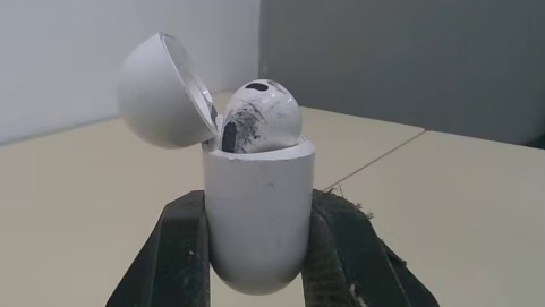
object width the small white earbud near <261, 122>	14 millimetres
